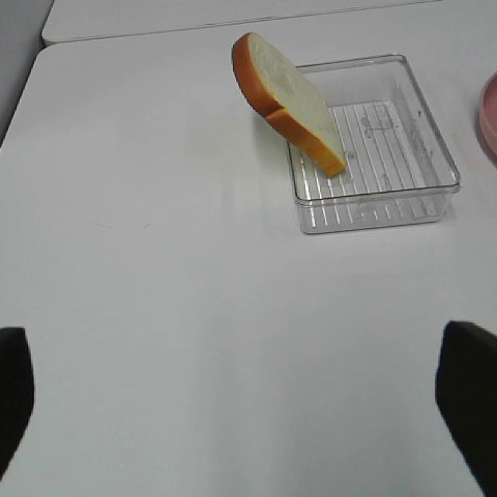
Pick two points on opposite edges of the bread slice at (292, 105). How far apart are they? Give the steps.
Physical size ≈ 14.4 cm
Edge pixels: (233, 46), (345, 158)
Size in the image = sqrt((345 - 233)^2 + (158 - 46)^2) = 158 px
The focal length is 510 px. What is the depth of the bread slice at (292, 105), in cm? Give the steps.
Distance from the camera = focal length * physical size / size in the image = 510 * 14.4 / 158 = 46.5 cm
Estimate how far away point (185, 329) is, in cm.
39.9
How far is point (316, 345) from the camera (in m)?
0.380
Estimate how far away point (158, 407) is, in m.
0.362
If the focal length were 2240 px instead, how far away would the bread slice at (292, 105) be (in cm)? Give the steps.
Distance from the camera = focal length * physical size / size in the image = 2240 * 14.4 / 158 = 204.2 cm
